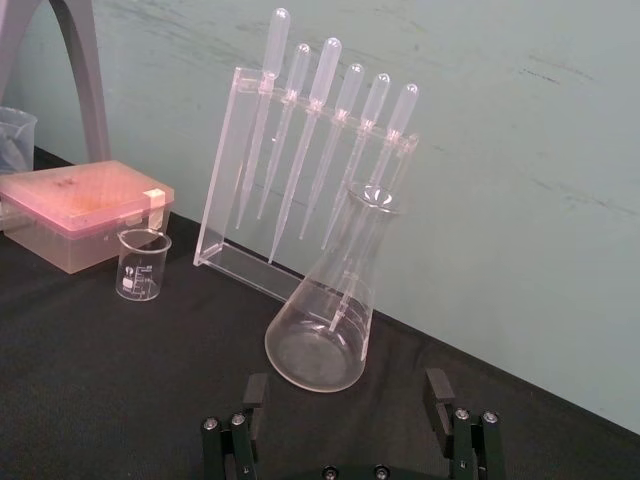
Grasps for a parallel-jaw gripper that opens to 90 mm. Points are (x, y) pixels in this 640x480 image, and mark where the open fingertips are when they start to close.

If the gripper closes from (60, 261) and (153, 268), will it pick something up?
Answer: No

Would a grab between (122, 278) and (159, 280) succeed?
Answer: No

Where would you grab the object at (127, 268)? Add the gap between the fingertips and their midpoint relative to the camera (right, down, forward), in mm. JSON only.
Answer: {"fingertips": [[100, 266], [179, 273]], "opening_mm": 61, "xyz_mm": [-152, 20, 327]}

